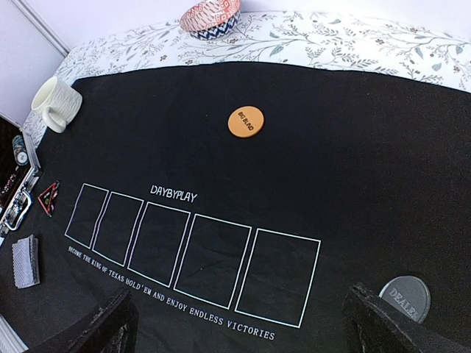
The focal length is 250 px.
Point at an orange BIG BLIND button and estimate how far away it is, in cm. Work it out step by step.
Location: (246, 120)
Opposite edges: (228, 121), (263, 121)
Size in pixels = 263 − 228 = 35 px
Actual size ≈ 4.8 cm
Distance from the camera = focal length × actual size ÷ size in pixels = 250 × 4.8 ÷ 35 = 34.3 cm
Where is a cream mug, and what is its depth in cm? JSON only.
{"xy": [56, 102], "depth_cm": 41.0}
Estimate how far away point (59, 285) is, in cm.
31.1
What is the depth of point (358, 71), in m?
0.314
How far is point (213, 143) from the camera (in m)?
0.330
